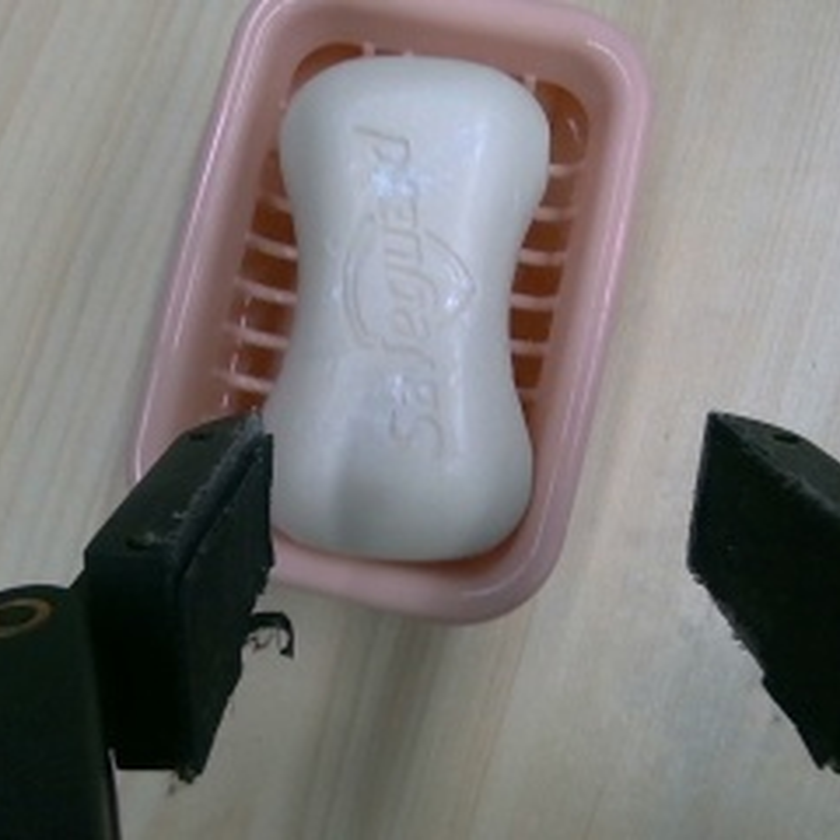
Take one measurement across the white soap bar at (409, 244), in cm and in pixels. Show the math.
Physical size ≈ 8.8 cm
Endpoints: (393, 559), (419, 59)
Size in the image = √((419 - 393)² + (559 - 59)²) = 501 px
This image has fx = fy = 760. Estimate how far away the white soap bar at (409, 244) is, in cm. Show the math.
Depth = focal length · physical size / size in the image = 760 · 8.8 / 501 = 13.3 cm
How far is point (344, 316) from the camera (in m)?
0.129
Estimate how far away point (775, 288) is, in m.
0.174
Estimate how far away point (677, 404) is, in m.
0.173
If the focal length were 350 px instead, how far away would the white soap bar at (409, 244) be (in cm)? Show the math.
Depth = focal length · physical size / size in the image = 350 · 8.8 / 501 = 6.1 cm
